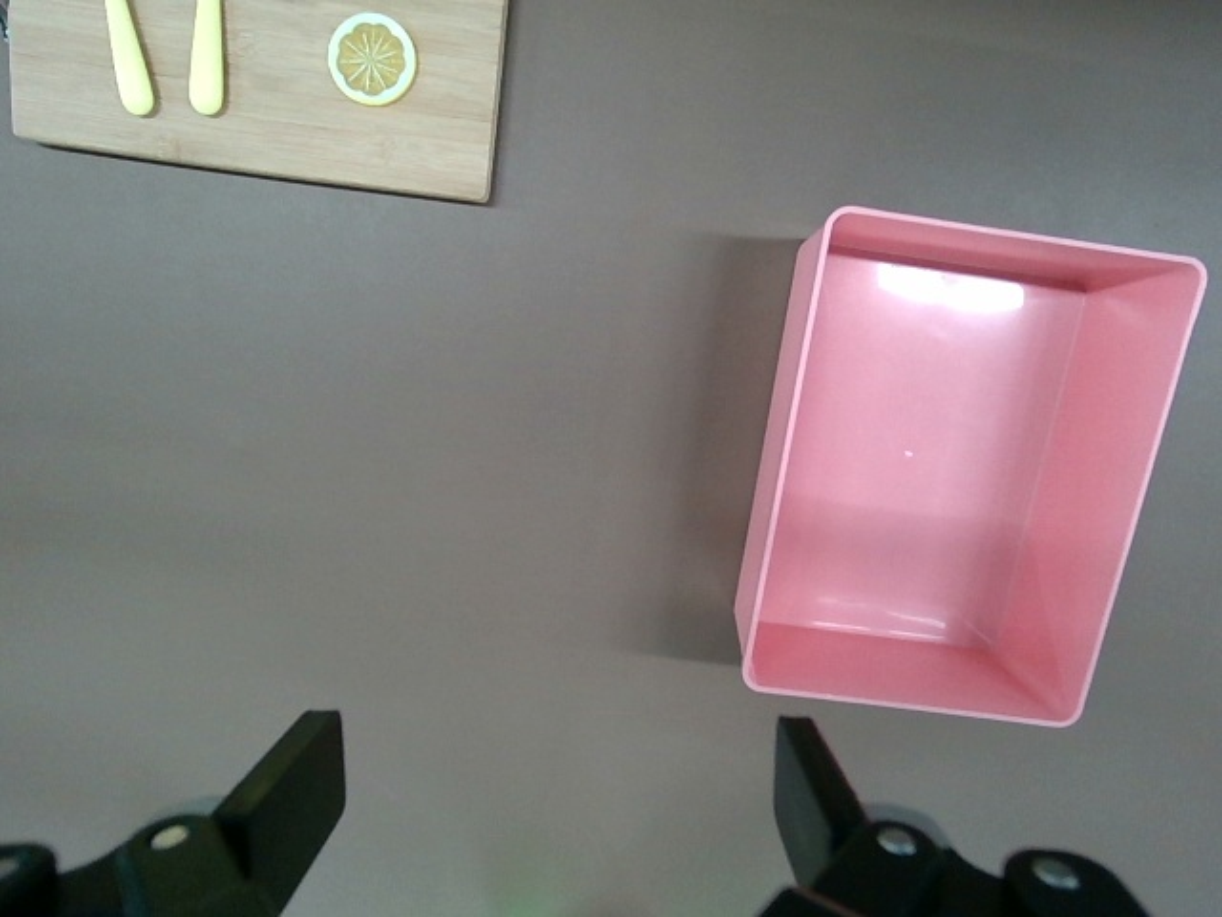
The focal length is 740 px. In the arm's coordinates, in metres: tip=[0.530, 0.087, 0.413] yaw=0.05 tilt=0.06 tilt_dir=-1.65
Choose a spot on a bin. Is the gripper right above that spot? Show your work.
Bin: pixel (774, 461)
Where the gripper would land: (600, 446)
Gap right in the image ≈ 0.120 m
Gap up in the image ≈ -0.002 m
Image right, in the arm's axes = (cos(yaw), sin(yaw)) = (cos(0.05), sin(0.05)) = (0.999, 0.050)
Image up, in the arm's axes = (-sin(yaw), cos(yaw)) = (-0.050, 0.999)
Move = gap right × image right + gap up × image up = 0.120 × (0.999, 0.050) + (-0.002) × (-0.050, 0.999) = (0.120, 0.004) m
Goal = tip + move = (0.530, 0.087) + (0.120, 0.004) = (0.650, 0.091) m
Length of the move = √(0.120² + 0.004²) = 0.120 m
Lined up (within 0.02 m)? 0.120 ≥ 0.02, so no
